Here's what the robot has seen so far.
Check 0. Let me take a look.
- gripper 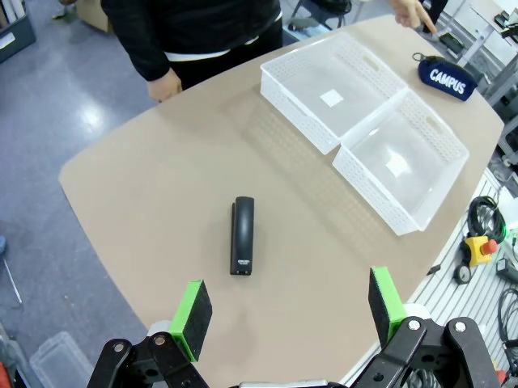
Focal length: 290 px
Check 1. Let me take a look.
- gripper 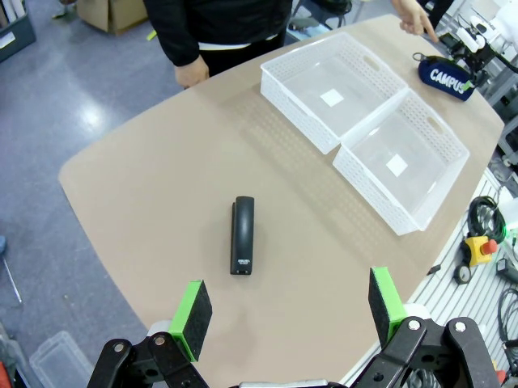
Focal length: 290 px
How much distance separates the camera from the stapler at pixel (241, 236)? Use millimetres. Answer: 421
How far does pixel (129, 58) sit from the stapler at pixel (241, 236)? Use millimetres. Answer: 1905
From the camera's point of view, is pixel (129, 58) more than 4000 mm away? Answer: No.
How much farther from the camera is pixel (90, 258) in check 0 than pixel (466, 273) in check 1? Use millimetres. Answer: 587
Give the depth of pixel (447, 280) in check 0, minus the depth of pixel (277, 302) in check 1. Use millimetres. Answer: 215
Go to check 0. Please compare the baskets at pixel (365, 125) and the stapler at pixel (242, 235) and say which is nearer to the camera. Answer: stapler
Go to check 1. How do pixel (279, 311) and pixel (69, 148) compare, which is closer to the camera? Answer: pixel (279, 311)
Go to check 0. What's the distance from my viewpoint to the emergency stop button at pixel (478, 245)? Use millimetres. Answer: 647
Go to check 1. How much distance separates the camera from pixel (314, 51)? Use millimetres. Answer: 612
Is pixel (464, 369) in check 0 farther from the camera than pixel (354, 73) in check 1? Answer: No.
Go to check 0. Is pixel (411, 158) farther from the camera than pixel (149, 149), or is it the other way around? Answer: pixel (411, 158)
